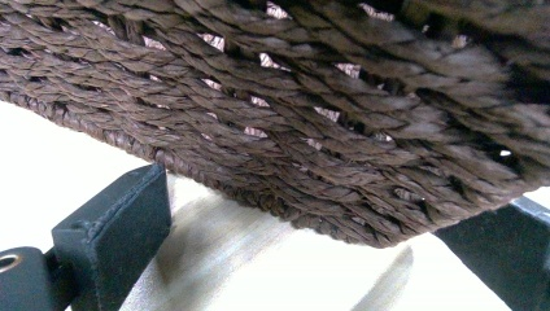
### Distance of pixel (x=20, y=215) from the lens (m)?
0.09

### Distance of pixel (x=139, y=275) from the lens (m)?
0.07

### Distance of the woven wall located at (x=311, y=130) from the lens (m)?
0.06

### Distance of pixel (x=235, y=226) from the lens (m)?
0.10

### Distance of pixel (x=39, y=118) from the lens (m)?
0.11

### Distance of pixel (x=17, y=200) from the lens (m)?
0.10

